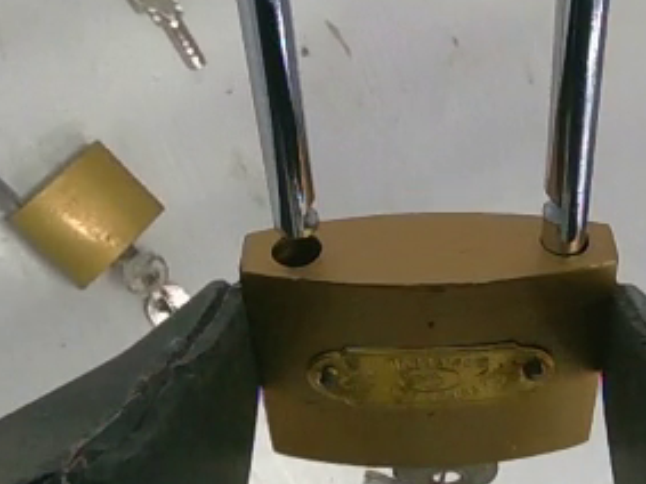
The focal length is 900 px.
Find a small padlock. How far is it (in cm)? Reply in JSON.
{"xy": [92, 208], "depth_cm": 27.6}
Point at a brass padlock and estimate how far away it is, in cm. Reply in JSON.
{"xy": [421, 339], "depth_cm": 13.2}
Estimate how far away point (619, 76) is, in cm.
44.0
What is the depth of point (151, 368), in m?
0.10
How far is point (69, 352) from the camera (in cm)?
28.0
